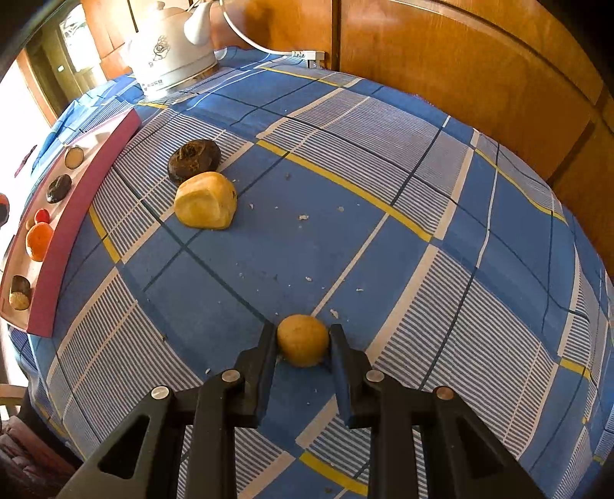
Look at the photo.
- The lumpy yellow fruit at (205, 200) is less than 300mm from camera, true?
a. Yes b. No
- a
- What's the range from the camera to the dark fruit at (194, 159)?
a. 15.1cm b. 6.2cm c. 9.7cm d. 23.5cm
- a
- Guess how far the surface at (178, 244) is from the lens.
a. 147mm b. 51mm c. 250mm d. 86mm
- a
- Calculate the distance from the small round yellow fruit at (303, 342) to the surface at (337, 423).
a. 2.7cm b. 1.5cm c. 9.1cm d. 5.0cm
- d
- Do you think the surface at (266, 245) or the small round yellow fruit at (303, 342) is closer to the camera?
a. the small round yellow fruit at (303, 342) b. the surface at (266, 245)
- a
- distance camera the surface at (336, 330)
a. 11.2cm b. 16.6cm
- a
